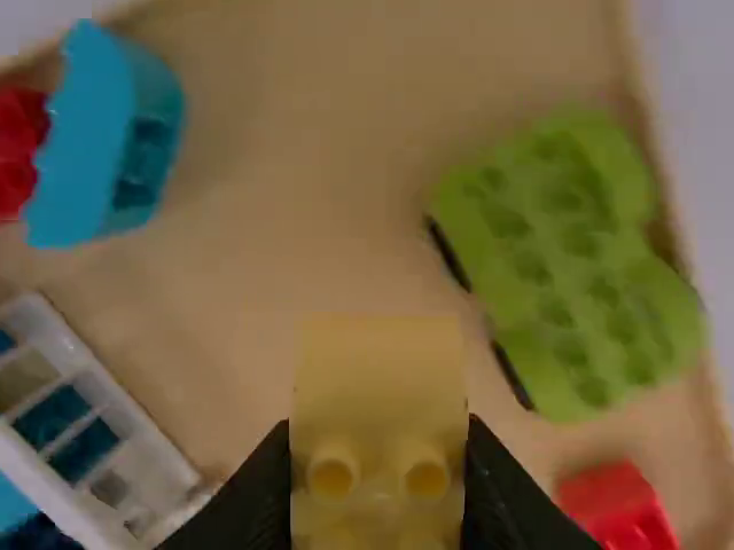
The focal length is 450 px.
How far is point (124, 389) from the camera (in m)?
0.173
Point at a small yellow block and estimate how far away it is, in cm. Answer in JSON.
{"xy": [380, 391], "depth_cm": 8.1}
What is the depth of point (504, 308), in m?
0.138
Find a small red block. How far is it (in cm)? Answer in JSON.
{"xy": [618, 504], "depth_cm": 16.3}
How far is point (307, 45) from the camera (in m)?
0.143
